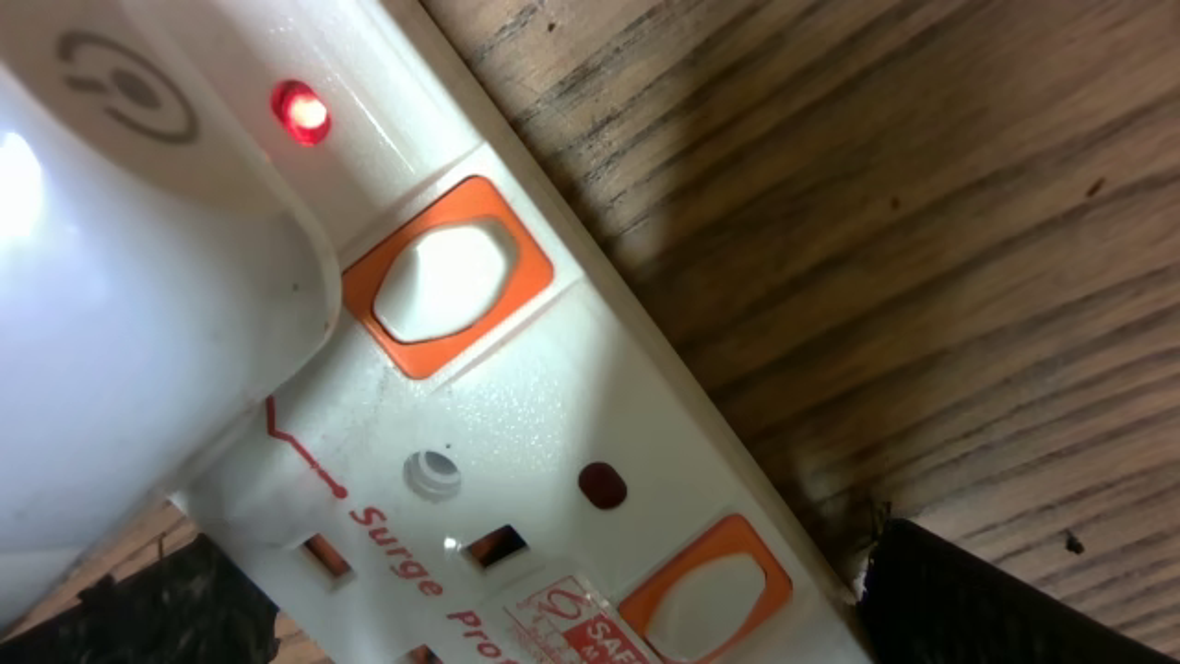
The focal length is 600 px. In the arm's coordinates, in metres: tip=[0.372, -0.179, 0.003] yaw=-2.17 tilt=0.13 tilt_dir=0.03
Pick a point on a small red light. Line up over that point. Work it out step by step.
Small red light: pixel (301, 111)
Going straight down, the gripper lands at: (583, 548)
Error right in the image ~ -0.029 m
Error up in the image ~ 0.065 m
Image right, in the arm's axes = (cos(yaw), sin(yaw)) = (cos(-2.17), sin(-2.17)) = (-0.564, -0.826)
Image up, in the arm's axes = (-sin(yaw), cos(yaw)) = (0.826, -0.564)
Move = error right * image right + error up * image up = -0.029 * (-0.564, -0.826) + 0.065 * (0.826, -0.564) = (0.070, -0.013) m
Target = tip + move = (0.372, -0.179) + (0.070, -0.013) = (0.442, -0.192) m
Length of the move = sqrt(0.070**2 + (-0.013)**2) = 0.071 m
Lined up before moving (within 0.02 m)? 0.071 >= 0.02, so no
